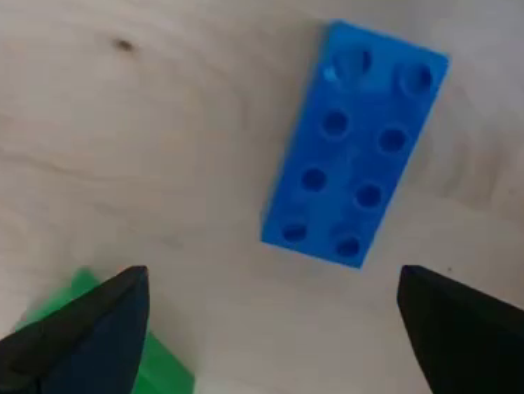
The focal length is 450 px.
Tracing a straight line with your finger from the blue block at <355, 140> toward the green block at <163, 383>, do you move left or right?
Answer: left
Sweeping your eyes across this photo in one direction, from which side, left or right, should you start so that the green block at <163, 383> is seen before the blue block at <355, 140>?
Answer: left
